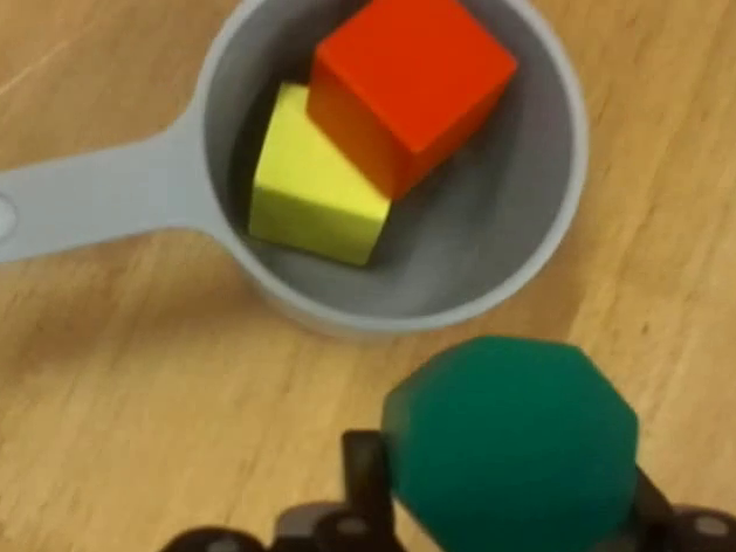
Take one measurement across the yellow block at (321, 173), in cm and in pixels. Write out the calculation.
Real span ≈ 3.0 cm
Edges: (259, 156), (378, 190)
Span in the image = √((378 - 259)² + (190 - 156)²) = 124 px
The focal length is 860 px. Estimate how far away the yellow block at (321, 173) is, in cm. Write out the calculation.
Depth = focal length · real span / span in the image = 860 · 3.0 / 124 = 20.8 cm
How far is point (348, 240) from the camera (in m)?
0.223
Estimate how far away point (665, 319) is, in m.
0.252
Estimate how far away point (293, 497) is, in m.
0.238
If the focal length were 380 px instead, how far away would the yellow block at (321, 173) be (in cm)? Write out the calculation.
Depth = focal length · real span / span in the image = 380 · 3.0 / 124 = 9.2 cm
